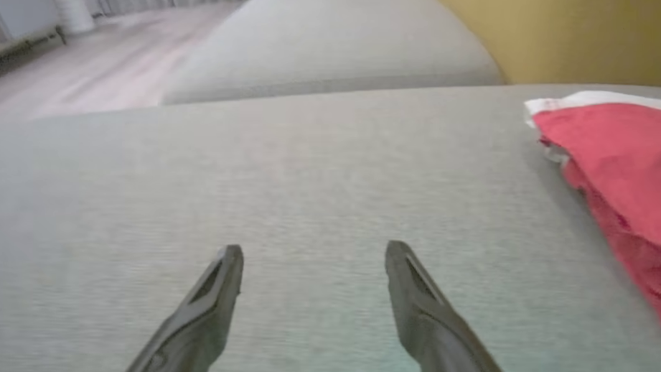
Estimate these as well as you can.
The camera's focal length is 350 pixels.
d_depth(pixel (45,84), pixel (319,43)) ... 128.0cm
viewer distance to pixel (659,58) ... 46.6cm
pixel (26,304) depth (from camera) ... 17.1cm
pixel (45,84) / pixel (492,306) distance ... 245.9cm
